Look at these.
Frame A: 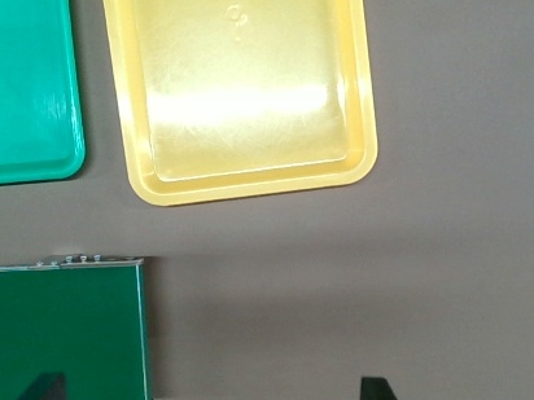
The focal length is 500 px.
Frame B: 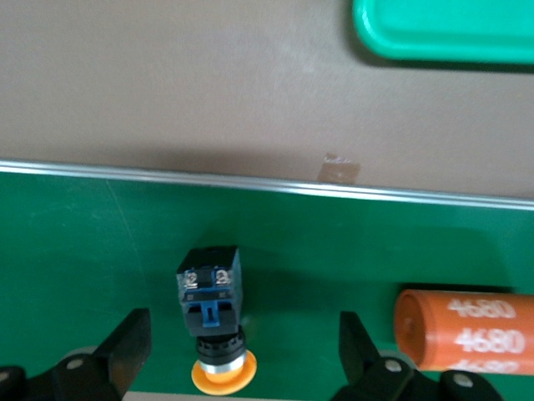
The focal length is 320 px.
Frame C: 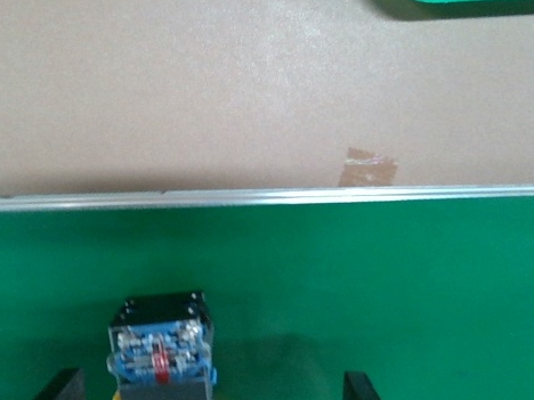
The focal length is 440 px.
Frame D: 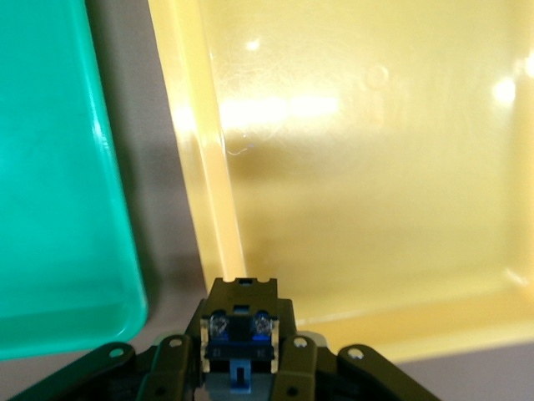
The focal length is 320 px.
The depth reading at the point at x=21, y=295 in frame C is 0.173 m.
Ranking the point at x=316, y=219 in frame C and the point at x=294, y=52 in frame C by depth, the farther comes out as the point at x=294, y=52 in frame C.
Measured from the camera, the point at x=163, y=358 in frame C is 0.142 m away.
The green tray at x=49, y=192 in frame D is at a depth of 0.221 m.
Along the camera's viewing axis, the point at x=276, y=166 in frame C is 0.242 m out.
